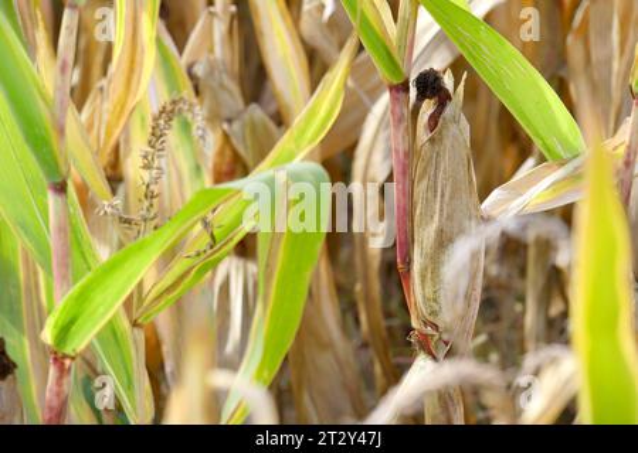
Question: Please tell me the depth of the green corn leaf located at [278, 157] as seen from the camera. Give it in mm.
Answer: 1425

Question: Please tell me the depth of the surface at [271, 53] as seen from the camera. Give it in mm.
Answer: 1798

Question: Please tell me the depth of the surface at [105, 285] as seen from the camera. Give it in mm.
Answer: 1233

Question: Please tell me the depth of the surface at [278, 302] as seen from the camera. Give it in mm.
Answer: 1322

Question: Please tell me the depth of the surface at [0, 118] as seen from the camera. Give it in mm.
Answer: 1306

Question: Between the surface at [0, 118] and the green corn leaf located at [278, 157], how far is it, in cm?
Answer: 24.4

